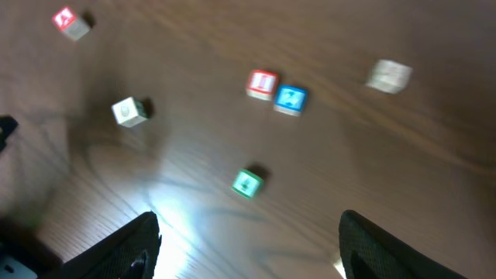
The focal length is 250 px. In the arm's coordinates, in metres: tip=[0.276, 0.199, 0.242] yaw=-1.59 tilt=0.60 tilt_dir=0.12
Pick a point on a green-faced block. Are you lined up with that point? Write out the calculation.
Green-faced block: at (246, 184)
Where the gripper would land if lowered vertically: (263, 194)
Offset right in the picture ≈ -0.020 m
Offset up in the picture ≈ 0.014 m
Picture right, in the arm's axes = (cos(yaw), sin(yaw)) = (cos(-1.59), sin(-1.59)) = (-0.019, -1.000)
Picture up, in the arm's axes = (-sin(yaw), cos(yaw)) = (1.000, -0.019)
Move = offset right · picture right + offset up · picture up = -0.020 · (-0.019, -1.000) + 0.014 · (1.000, -0.019) = (0.014, 0.020) m
Target = tip + move = (0.276, 0.199) + (0.014, 0.020) = (0.290, 0.219) m
Length of the move = √(0.014² + 0.020²) = 0.024 m
Lined up (within 0.02 m)? 0.024 ≥ 0.02, so no
